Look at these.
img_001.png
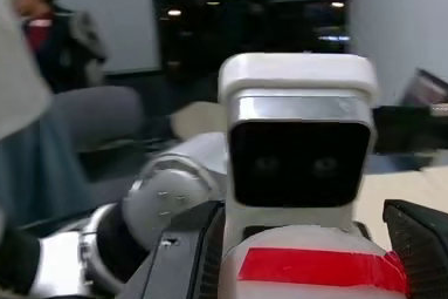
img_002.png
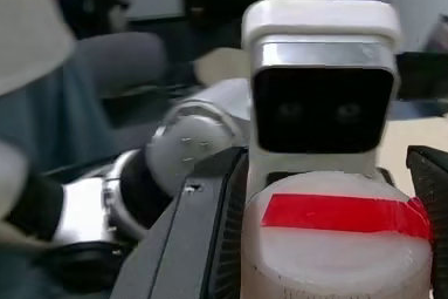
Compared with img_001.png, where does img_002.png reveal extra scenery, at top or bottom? Bottom
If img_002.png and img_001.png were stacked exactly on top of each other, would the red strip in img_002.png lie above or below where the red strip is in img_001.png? Above
